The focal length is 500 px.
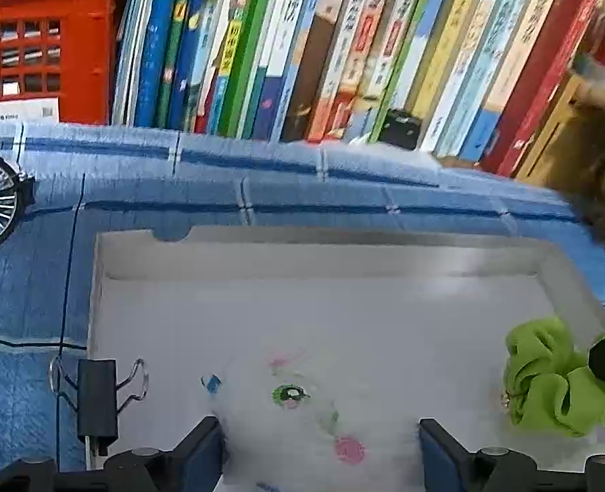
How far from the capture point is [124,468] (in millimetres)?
89

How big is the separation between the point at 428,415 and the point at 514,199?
0.870 ft

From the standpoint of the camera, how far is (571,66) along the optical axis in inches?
16.65

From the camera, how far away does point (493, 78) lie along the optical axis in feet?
1.372

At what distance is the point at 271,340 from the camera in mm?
237

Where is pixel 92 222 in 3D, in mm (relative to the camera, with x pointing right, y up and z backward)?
(-123, 16, -278)

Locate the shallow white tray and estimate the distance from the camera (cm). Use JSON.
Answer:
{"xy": [326, 242], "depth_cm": 27.4}

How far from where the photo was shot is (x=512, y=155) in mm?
445

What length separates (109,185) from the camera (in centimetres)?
30.6

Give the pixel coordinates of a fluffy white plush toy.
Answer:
(320, 421)

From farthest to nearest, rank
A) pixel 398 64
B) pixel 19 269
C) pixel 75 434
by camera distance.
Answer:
pixel 398 64 → pixel 19 269 → pixel 75 434

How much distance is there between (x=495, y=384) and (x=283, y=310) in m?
0.122

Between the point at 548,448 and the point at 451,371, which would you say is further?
the point at 451,371

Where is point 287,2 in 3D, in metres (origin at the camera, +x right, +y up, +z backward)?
(-0.012, 0.173, -0.328)

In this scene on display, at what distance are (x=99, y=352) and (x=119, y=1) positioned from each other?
0.207m

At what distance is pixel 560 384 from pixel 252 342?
0.144 metres

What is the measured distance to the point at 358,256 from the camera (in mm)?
283

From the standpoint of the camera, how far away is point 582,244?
0.404 meters

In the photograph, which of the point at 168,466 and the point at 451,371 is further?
the point at 451,371
